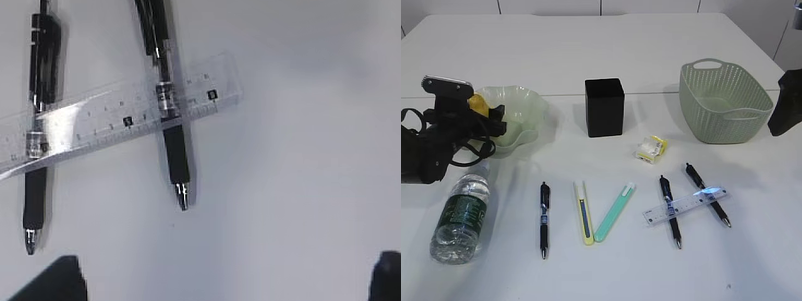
depth from camera for the ruler at (96,118)
Answer: 0.307 meters from the camera.
depth from camera for point (114,178)
Answer: Somewhere near 0.317 meters.
Compute the norm of the vector from point (315,170) to the ruler at (96,118).
Answer: I'd say 0.127 meters.
Depth to point (182,127), please.
Answer: Point (182,127) sits about 0.303 meters away.
i need the depth for point (61,226)
Answer: The depth is 0.325 meters.
Checking: how far is point (218,132) from point (114,178)?
Answer: Best guess: 0.068 meters.
